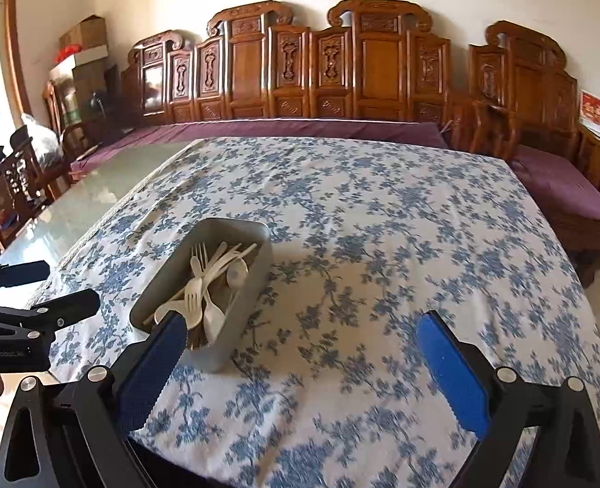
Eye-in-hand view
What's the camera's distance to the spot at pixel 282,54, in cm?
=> Maybe 123.9 cm.
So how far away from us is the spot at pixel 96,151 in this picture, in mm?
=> Roughly 1351 mm from the viewpoint.
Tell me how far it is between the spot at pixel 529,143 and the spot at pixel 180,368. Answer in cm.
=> roughly 165.3 cm
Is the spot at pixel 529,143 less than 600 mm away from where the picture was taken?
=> no
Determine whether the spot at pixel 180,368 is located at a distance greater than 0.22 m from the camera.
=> yes
